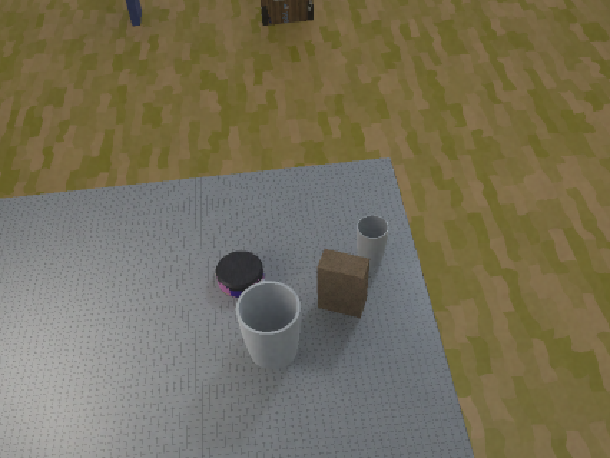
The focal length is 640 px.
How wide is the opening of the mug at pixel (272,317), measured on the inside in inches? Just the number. 3.5
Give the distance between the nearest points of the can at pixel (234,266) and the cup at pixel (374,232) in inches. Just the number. 6.8
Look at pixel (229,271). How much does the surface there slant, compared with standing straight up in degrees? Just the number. 90
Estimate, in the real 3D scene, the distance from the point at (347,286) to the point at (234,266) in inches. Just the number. 8.6
